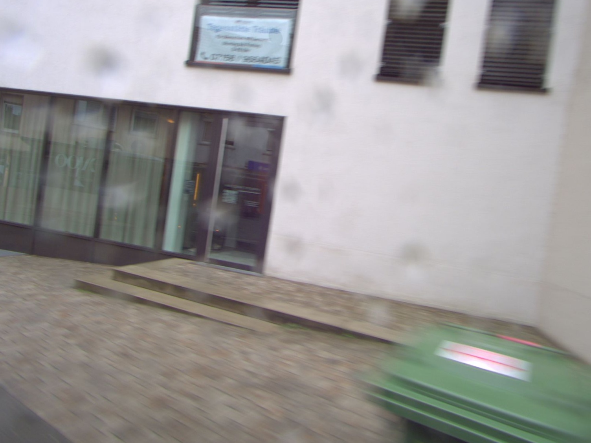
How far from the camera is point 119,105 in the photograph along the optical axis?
7950 millimetres

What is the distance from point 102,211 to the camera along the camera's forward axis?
309 inches

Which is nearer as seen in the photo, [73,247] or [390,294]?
[390,294]

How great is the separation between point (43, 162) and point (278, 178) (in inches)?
196

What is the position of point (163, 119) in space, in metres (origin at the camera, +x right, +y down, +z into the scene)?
(-2.66, -1.97, 7.95)

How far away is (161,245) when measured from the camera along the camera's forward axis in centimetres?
748

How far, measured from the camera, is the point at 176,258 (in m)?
7.38

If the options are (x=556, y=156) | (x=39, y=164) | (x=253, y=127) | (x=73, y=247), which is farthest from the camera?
(x=39, y=164)

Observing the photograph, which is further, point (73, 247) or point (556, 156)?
point (73, 247)

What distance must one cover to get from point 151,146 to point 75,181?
1940mm

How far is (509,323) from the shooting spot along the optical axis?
5857mm

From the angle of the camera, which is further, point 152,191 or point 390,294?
point 152,191

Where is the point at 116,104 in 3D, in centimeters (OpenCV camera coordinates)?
(-358, -225, 790)

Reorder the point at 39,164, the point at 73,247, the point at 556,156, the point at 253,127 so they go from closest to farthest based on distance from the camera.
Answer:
the point at 556,156, the point at 253,127, the point at 73,247, the point at 39,164

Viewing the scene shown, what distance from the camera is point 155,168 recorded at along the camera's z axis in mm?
8000

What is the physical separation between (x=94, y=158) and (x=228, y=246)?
397 cm

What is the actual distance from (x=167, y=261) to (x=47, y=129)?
3.94 metres

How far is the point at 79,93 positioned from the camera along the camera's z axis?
7842 millimetres

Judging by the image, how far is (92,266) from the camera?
744 centimetres

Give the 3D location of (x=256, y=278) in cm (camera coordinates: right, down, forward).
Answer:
(-67, 92, 652)

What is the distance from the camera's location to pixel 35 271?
640cm

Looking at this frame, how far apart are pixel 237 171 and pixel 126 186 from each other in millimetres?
3303

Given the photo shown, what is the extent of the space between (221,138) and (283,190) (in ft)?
5.01
